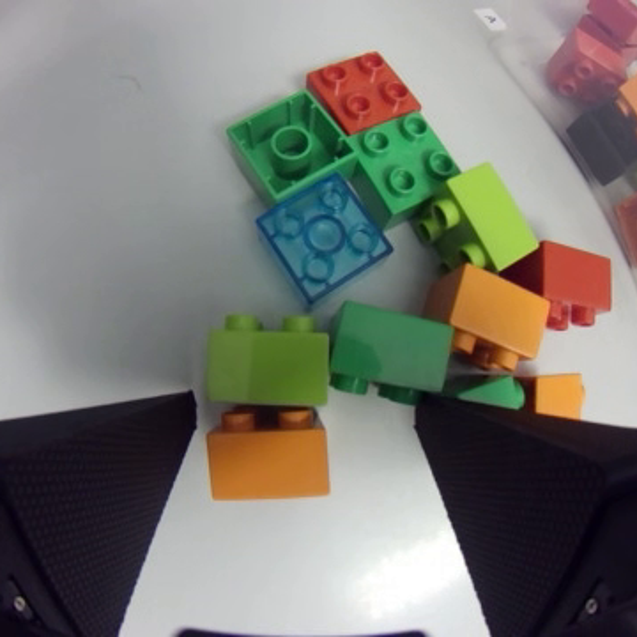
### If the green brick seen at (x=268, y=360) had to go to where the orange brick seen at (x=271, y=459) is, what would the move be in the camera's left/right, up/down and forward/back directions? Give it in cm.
0.1 right, then 2.6 down, then 0.4 back

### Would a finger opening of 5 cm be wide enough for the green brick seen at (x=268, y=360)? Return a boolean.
True

